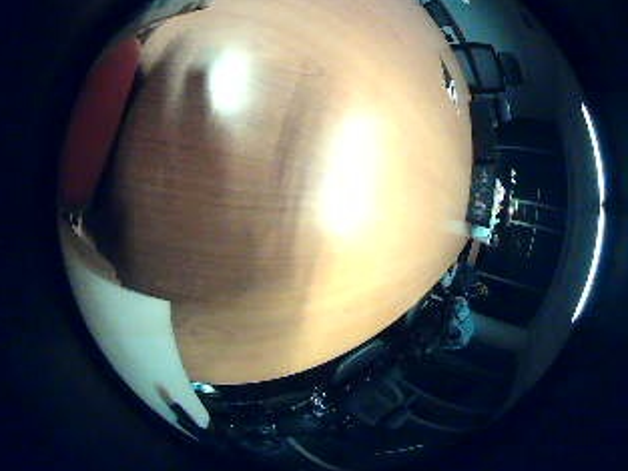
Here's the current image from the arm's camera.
Prompt: The wooden table at (291,197) — depth? Use a full sentence. If something is missing from the image, reply "null".
Response: From where the picture was taken, the wooden table at (291,197) is about 10.1 centimetres away.

